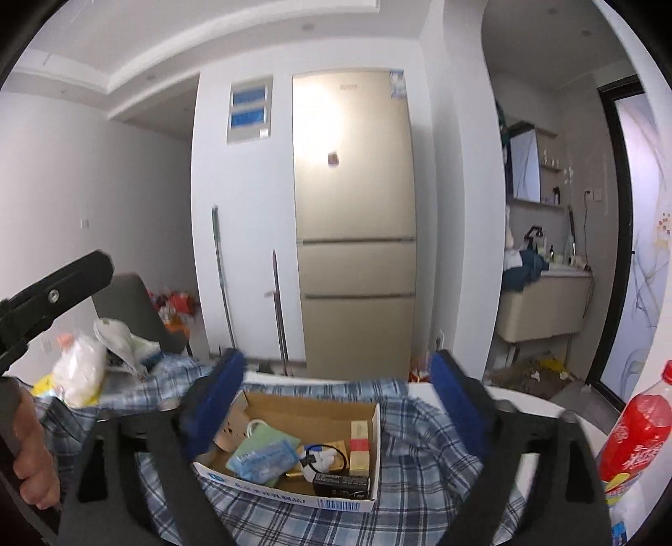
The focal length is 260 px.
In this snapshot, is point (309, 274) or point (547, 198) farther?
point (547, 198)

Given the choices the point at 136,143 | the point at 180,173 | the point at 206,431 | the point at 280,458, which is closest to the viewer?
the point at 206,431

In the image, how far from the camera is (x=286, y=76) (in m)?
1.358

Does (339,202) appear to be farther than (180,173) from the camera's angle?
No

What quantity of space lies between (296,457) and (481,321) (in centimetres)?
123.5

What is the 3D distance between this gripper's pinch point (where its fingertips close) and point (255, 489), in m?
0.256

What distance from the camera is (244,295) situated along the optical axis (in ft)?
5.740

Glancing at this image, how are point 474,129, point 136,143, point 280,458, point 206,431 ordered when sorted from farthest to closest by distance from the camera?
point 136,143
point 474,129
point 280,458
point 206,431

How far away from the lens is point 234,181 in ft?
5.146

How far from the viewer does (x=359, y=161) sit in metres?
1.005

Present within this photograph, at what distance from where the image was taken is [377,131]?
965mm

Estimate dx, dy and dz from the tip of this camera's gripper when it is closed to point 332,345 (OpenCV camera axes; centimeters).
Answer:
(-1.4, 27.4, 108.3)

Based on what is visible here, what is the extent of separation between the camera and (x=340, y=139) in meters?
0.989

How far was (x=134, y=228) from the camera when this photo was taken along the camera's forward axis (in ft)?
7.501

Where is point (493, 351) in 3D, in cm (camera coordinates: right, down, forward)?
(118.2, 53.2, 161.7)

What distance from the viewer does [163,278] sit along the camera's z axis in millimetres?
2824

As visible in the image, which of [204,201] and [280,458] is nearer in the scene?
[280,458]

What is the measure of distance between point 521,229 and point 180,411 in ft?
6.422

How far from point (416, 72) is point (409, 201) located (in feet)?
3.792

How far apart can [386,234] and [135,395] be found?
3.354 feet

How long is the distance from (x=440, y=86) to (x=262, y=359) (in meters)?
2.230

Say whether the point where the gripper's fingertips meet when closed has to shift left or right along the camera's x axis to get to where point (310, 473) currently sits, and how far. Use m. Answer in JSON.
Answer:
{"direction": "left", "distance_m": 0.032}

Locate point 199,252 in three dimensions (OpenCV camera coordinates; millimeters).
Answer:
(-1000, -208, 1709)

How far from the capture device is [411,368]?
140.8 cm

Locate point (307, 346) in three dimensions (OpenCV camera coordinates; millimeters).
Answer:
(-136, 321, 1230)

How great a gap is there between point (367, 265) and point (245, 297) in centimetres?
102.7

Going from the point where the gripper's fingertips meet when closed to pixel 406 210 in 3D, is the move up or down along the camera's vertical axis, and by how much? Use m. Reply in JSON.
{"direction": "up", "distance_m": 0.332}
